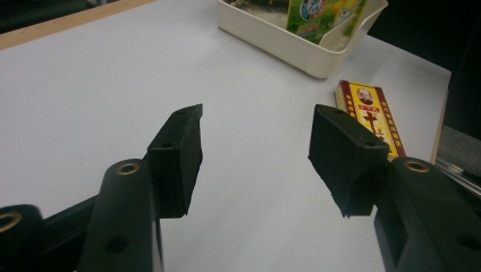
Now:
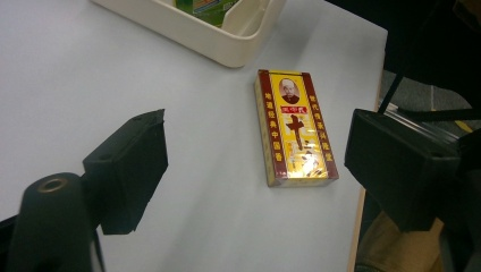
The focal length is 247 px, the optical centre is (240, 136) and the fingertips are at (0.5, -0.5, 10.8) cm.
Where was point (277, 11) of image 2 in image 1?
[357, 42]
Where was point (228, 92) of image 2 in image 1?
[314, 95]
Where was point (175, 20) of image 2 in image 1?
[282, 40]
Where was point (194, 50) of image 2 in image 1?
[291, 64]
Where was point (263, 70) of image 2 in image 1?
[344, 81]
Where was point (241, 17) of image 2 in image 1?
[331, 41]
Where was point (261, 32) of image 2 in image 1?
[346, 52]
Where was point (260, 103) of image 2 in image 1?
[341, 102]
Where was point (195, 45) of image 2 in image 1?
[293, 59]
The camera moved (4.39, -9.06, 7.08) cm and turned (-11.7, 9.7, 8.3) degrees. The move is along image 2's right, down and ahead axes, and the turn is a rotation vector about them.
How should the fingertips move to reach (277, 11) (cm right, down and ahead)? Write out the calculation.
Same point in image 1: (357, 42)
Lens distortion: small
Corrected for the turn = (357, 42) rotated by (11.7, -9.7, -8.3) degrees = (300, -28)
Disparity in y = -28 - 11 = -39 px
Pixels from centre = -28 - 136 = -164 px
Depth = (focal length * move down - pixels from centre * move ahead) / disparity = (247 * (-9.06) - (-164) * 7.08) / (-39) = (-2237.82 - (-1161.12)) / (-39) = -1076.7 / (-39) = 27.6 cm
Right of the camera = (x - centre x) * depth / focal length = (277 - 240) * 27.6 / 247 = 4.1 cm
Down from the camera = (y - centre y) * depth / focal length = (11 - 136) * 27.6 / 247 = -14.0 cm
Offset = (right, down, depth) - fingertips = (4.1, -14.0, 27.6) - (0.5, -0.5, 10.8) = (3.6, -13.5, 16.8) cm
Is that point where the fingertips would close? no
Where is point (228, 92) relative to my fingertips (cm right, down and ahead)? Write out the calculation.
Same point in image 1: (314, 95)
Lens distortion: small
Corrected for the turn = (314, 95) rotated by (11.7, -9.7, -8.3) degrees = (263, 35)
Disparity in y = 35 - 92 = -57 px
Pixels from centre = 35 - 136 = -101 px
Depth = (focal length * move down - pixels from centre * move ahead) / disparity = (247 * (-9.06) - (-101) * 7.08) / (-57) = (-2237.82 - (-715.08)) / (-57) = -1522.74 / (-57) = 26.7 cm
Right of the camera = (x - centre x) * depth / focal length = (228 - 240) * 26.7 / 247 = -1.3 cm
Down from the camera = (y - centre y) * depth / focal length = (92 - 136) * 26.7 / 247 = -4.8 cm
Offset = (right, down, depth) - fingertips = (-1.3, -4.8, 26.7) - (0.5, -0.5, 10.8) = (-1.8, -4.3, 15.9) cm
Is that point where the fingertips would close? no
